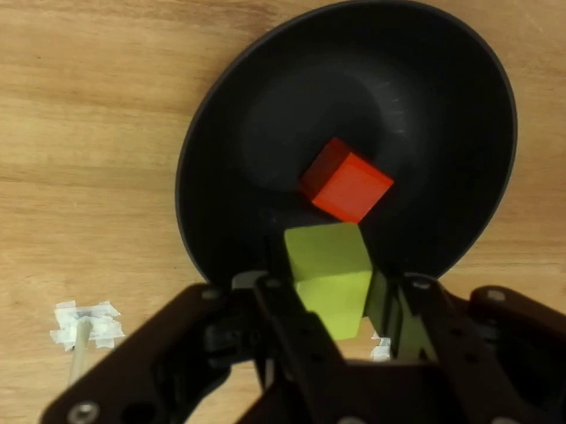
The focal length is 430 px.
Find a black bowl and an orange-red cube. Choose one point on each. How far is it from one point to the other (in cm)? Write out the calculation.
Black bowl: pixel (373, 74), depth: about 24.3 cm
Orange-red cube: pixel (345, 186), depth: about 24.6 cm
Offset in the image plane: about 6.4 cm
Depth offset = 24.6 - 24.3 = 0.3 cm
Distance = sqrt(offset in the image plane^2 + depth offset^2) = sqrt(6.4^2 + 0.3^2) = 6.4 cm
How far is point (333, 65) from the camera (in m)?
0.240
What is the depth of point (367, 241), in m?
0.276
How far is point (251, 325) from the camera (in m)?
0.119
